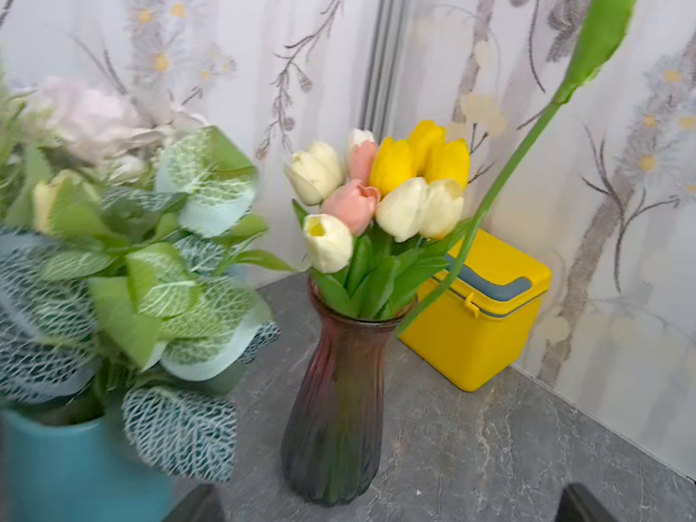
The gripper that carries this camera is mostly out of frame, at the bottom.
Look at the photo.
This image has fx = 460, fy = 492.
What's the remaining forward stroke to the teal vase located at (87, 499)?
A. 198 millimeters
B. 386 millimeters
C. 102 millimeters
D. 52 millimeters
C. 102 millimeters

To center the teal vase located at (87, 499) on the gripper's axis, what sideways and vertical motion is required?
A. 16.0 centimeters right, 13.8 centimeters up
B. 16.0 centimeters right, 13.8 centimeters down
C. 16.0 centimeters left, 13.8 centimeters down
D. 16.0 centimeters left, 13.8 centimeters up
C. 16.0 centimeters left, 13.8 centimeters down

